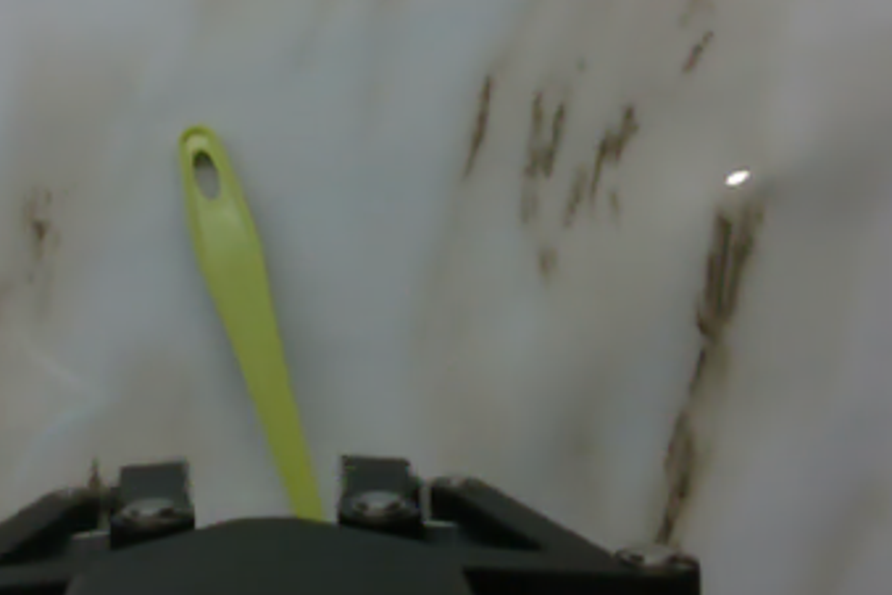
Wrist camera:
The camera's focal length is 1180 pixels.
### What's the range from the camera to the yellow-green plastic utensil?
In this image, the depth of the yellow-green plastic utensil is roughly 32 cm.

